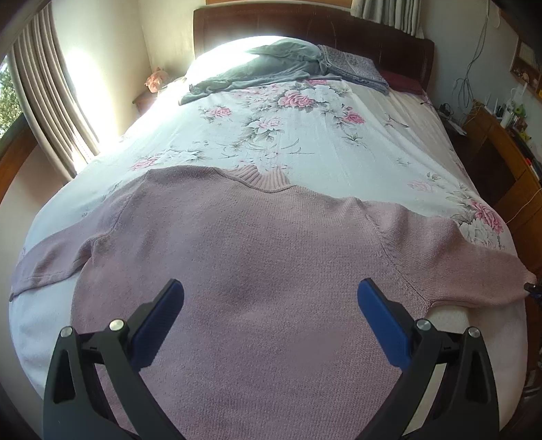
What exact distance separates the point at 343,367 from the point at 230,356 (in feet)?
0.349

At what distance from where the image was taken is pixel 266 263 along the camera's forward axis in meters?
0.222

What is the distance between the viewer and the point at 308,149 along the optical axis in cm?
56.8

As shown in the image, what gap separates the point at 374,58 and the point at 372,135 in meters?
1.033

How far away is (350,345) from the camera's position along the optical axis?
0.159m

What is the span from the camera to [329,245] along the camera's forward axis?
0.232 m

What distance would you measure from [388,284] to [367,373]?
0.095 meters

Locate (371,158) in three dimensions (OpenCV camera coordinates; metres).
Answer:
(0.282, -0.175, 0.533)

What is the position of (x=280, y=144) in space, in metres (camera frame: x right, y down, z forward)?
(0.028, -0.224, 0.599)

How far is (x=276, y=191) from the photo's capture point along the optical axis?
0.328 metres

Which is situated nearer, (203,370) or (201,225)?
(203,370)

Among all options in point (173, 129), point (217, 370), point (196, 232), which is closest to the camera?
point (217, 370)

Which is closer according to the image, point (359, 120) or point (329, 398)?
point (329, 398)

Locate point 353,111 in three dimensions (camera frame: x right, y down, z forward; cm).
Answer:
(32.6, -43.2, 71.4)

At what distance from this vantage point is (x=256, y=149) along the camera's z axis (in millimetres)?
588

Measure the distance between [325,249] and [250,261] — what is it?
0.085 meters

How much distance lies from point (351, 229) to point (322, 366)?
6.29 inches

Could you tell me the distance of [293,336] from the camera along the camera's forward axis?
6.86 inches

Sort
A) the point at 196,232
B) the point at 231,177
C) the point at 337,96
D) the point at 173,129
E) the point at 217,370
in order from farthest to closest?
the point at 337,96 → the point at 173,129 → the point at 231,177 → the point at 196,232 → the point at 217,370

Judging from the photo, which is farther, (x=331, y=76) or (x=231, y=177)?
(x=331, y=76)

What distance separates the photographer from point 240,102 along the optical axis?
79.6 cm

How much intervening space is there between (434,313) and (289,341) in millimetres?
166

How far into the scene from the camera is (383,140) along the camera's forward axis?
60.2cm
